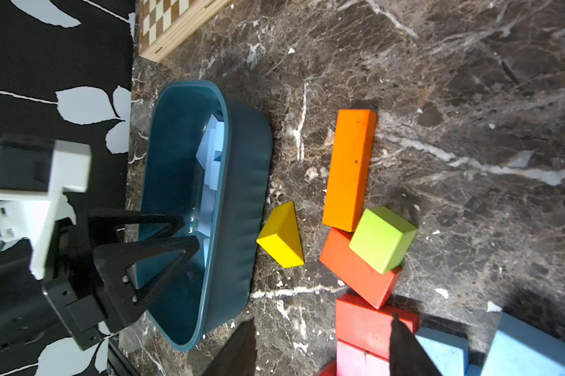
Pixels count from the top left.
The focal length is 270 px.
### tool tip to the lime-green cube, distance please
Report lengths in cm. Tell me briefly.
Estimated at 8.9 cm.

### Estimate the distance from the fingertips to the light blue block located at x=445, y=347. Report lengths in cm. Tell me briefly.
Around 11.1 cm, I'd say.

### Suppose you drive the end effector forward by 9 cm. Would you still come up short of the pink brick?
no

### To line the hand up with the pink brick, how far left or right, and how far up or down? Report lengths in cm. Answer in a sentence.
That's 3.0 cm right and 11.5 cm down.

